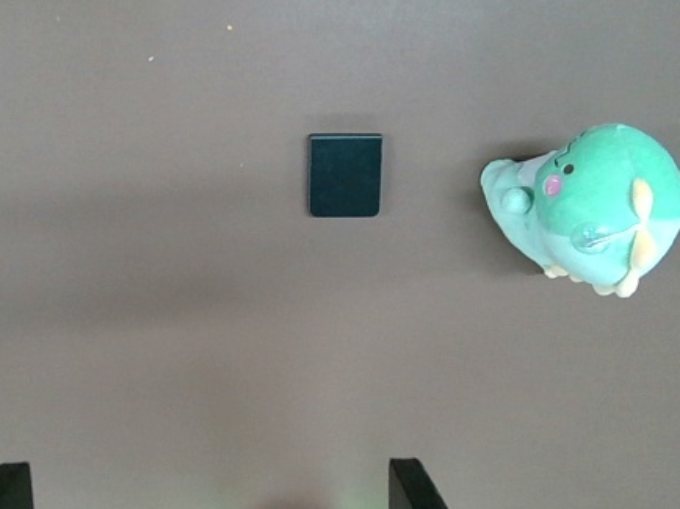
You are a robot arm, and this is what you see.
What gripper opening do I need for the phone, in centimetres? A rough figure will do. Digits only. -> 7
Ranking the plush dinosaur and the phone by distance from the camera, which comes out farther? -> phone
